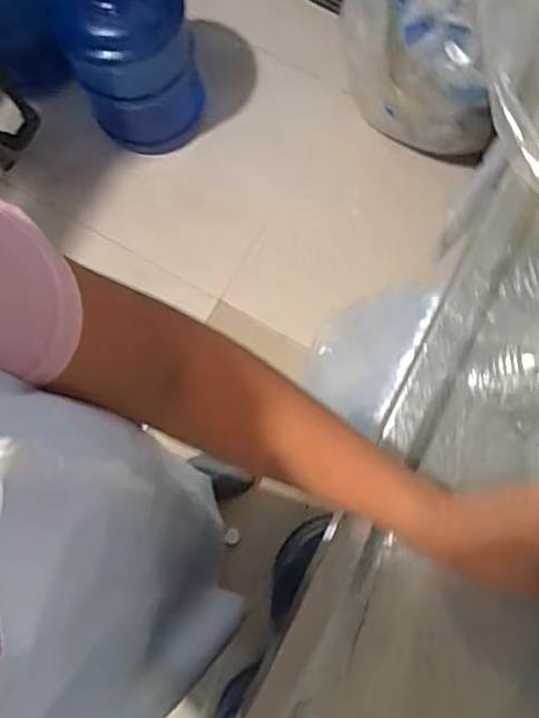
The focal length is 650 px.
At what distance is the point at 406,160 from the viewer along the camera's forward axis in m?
1.601

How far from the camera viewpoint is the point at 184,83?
4.134 ft

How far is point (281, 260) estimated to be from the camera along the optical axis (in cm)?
183.3

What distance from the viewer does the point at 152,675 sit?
0.475 metres

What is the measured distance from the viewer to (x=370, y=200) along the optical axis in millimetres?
1722

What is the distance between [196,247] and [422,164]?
0.683 m

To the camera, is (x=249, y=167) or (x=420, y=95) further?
(x=249, y=167)

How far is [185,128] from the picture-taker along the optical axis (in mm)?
1400

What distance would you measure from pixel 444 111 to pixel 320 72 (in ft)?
1.904

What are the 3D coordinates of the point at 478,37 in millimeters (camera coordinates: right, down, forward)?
(359, -553, 1093)

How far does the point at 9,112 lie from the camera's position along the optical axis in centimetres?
147.3

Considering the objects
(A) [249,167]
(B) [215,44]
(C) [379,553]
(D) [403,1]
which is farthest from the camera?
(A) [249,167]

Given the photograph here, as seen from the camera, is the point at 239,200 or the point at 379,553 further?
the point at 239,200

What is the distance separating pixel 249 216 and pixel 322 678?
1498mm

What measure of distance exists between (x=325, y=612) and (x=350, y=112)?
1462 mm

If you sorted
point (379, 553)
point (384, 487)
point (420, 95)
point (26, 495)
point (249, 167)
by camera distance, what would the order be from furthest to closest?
point (249, 167) > point (420, 95) > point (379, 553) > point (384, 487) > point (26, 495)

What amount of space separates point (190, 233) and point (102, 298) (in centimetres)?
153.2

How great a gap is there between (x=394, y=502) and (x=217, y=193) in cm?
154.3

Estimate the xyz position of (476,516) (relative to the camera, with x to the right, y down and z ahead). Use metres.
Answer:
(0.139, 0.105, 0.439)

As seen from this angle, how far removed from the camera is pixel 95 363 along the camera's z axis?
405 mm

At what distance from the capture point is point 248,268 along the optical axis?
186.2cm

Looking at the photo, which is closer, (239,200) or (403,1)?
(403,1)

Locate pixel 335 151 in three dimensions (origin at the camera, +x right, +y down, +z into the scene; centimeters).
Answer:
(18.0, -56.4, 173.9)
